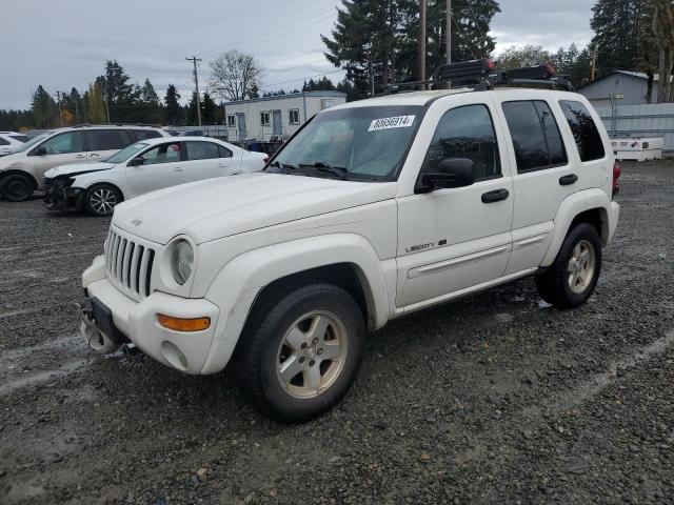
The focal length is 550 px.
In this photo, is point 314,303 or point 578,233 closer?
point 314,303

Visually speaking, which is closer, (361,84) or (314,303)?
(314,303)

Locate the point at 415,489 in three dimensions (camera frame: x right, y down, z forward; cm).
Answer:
(38, 114, 263)

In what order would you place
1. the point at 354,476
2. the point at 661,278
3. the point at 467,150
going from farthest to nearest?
the point at 661,278 > the point at 467,150 > the point at 354,476

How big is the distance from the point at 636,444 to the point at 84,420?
3.13 metres

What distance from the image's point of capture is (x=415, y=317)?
15.9 ft

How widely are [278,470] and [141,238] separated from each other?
1.49m

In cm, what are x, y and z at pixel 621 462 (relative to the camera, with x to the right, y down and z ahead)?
(145, 107, 279)

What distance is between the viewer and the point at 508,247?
161 inches

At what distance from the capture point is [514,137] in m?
4.19

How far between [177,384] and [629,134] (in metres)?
24.5

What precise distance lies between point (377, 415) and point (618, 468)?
129 centimetres

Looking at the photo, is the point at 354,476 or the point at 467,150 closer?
the point at 354,476

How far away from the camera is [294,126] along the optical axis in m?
35.3

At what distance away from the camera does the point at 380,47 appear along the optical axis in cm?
4941

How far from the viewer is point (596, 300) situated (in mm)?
5215

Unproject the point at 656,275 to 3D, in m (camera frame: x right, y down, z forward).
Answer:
(3.49, 0.25, 5.99)

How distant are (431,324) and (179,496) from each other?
264 cm

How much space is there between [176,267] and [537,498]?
2.13 m

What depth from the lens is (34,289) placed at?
19.4ft

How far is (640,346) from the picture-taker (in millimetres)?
4168

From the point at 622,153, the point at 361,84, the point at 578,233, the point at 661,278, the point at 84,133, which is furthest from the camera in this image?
the point at 361,84

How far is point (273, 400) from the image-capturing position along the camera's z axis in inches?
117
